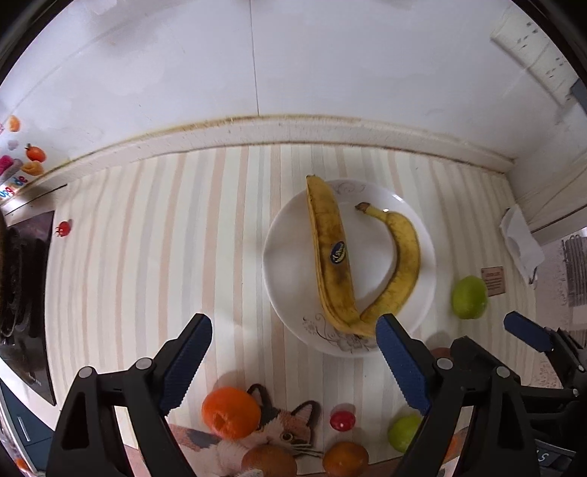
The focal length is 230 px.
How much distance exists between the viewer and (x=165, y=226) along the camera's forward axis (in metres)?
0.278

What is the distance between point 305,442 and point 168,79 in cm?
47.1

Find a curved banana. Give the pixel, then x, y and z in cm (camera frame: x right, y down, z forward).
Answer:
(402,259), at (12.5, 2.3, 24.4)

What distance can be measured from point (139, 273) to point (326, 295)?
0.795 ft

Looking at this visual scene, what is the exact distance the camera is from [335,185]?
0.276m

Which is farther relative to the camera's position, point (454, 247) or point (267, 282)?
point (454, 247)

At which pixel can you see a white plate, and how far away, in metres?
(287,237), 0.258 metres

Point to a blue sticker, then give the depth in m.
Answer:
(339, 252), 0.233 m

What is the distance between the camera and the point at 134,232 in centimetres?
27.3

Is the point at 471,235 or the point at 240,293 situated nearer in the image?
the point at 240,293

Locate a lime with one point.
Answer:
(404, 433)

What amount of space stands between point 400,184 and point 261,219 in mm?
211

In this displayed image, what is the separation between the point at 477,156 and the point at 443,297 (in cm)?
29.4

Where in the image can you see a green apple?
(469, 297)

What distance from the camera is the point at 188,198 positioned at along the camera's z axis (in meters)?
0.292

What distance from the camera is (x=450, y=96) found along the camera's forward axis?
22.2 centimetres

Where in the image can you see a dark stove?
[24,297]

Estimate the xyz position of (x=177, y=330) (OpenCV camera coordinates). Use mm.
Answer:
(-141, 110, 239)

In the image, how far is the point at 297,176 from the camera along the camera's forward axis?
0.309 metres

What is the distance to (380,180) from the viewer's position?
31.5 cm

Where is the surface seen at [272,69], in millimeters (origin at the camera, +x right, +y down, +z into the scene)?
(-24, -194, 212)

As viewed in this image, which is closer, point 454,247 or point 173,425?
point 173,425

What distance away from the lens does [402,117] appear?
28.2 centimetres
